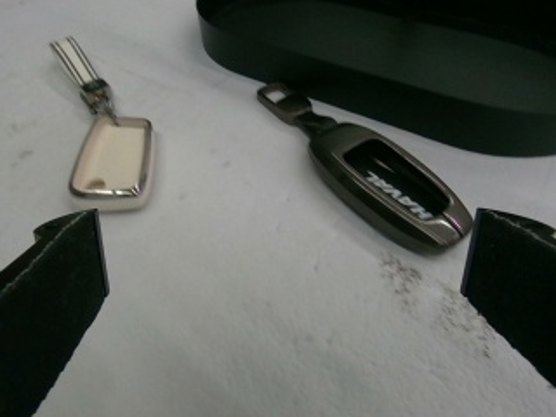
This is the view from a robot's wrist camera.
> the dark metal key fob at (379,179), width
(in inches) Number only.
1.5
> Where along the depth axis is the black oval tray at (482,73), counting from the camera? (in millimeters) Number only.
254
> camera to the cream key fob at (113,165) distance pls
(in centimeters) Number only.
20.7
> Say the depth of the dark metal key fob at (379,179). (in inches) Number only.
7.4
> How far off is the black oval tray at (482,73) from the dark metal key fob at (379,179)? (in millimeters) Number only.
139
